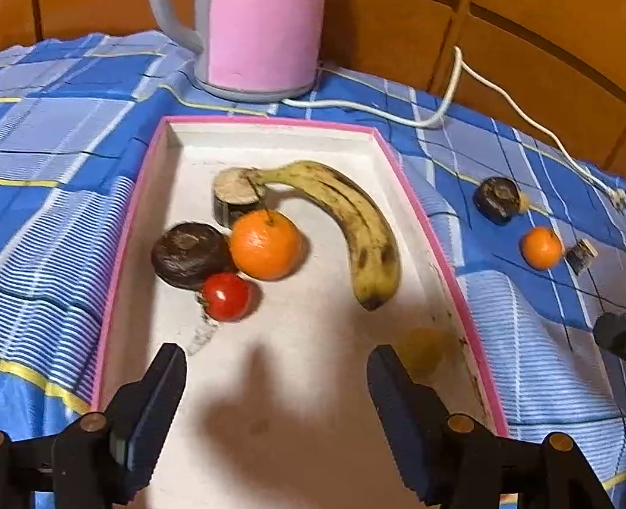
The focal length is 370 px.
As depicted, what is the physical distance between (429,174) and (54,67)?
1.760 feet

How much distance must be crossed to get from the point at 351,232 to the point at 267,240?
0.196ft

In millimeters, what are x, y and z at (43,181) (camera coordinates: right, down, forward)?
(-223, -62, 240)

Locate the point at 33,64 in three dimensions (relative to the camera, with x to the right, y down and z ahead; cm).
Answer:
(-44.3, -31.3, 40.2)

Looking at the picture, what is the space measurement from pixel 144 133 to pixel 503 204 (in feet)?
1.051

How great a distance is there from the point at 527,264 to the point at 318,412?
0.770 ft

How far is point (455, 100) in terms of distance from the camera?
1.673 ft

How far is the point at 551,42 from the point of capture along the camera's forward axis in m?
0.399

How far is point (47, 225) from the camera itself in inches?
8.18

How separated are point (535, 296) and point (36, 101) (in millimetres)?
565

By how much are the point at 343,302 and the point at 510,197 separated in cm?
20.9

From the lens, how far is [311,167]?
0.799 feet

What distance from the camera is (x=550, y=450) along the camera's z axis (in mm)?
64

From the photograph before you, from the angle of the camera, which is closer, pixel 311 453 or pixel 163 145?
pixel 311 453

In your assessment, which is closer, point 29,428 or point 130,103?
point 29,428

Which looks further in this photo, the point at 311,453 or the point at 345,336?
the point at 345,336

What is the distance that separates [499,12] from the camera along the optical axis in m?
0.393

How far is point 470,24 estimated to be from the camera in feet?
1.387

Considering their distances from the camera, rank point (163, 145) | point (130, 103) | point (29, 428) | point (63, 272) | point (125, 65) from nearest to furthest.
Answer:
1. point (29, 428)
2. point (63, 272)
3. point (163, 145)
4. point (130, 103)
5. point (125, 65)

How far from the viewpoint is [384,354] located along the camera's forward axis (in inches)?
4.24

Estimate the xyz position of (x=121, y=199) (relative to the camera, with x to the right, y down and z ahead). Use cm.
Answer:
(-12.2, -3.6, 21.0)

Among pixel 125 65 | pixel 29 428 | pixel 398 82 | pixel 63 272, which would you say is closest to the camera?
pixel 29 428

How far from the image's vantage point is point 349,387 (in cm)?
17.9
